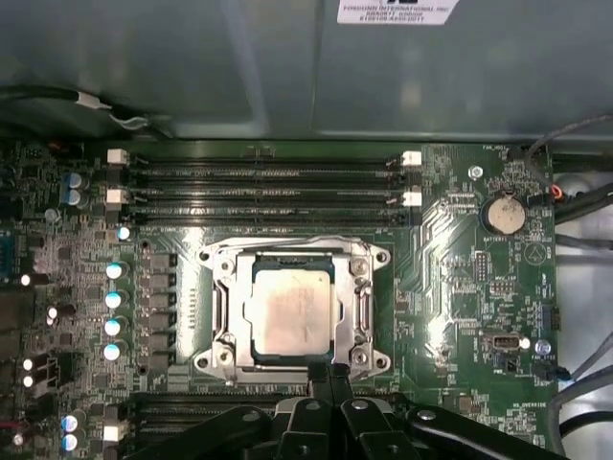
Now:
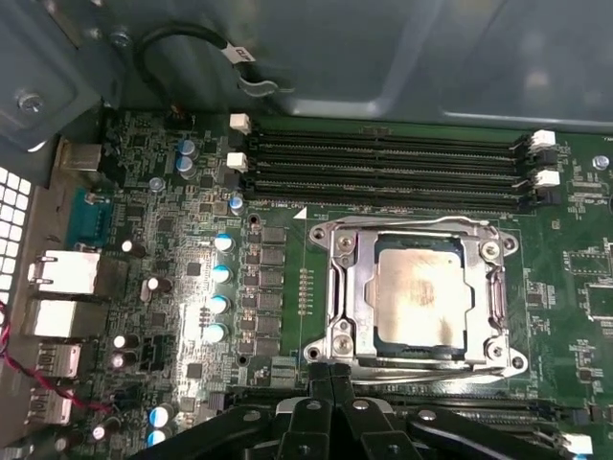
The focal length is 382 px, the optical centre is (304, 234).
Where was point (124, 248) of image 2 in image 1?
[24, 282]
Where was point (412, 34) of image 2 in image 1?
[250, 85]
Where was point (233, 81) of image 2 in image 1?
[107, 117]
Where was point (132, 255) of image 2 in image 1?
[36, 284]
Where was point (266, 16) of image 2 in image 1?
[104, 76]
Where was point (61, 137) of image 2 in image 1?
out of view
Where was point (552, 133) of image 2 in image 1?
[418, 154]
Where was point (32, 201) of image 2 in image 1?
out of view
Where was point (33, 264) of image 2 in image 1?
out of view
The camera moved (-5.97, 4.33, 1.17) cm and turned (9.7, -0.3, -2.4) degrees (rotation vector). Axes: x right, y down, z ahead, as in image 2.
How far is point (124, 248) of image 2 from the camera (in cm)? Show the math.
In image 1: (24, 282)
Lens distortion: small
Without the rotation = (24, 282) rotated by (-9.7, 0.3, 2.4) degrees = (14, 337)
Parallax in x = 14 − 124 = -110 px
Pixels from centre = 14 − 304 = -290 px
Depth = (focal length × move right − pixels from centre × move ahead) / parallax = (382 × (-5.97) − (-290) × 1.17) / (-110) = (-2280.54 − (-339.3)) / (-110) = -1941.24 / (-110) = 17.6 cm
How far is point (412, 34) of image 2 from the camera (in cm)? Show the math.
In image 1: (250, 85)
Lens distortion: small
Without the rotation = (250, 85) rotated by (-9.7, 0.3, 2.4) degrees = (259, 154)
Parallax in x = 259 − 412 = -153 px
Pixels from centre = 259 − 304 = -45 px
Depth = (focal length × move right − pixels from centre × move ahead) / parallax = (382 × (-5.97) − (-45) × 1.17) / (-153) = (-2280.54 − (-52.65)) / (-153) = -2227.89 / (-153) = 14.6 cm
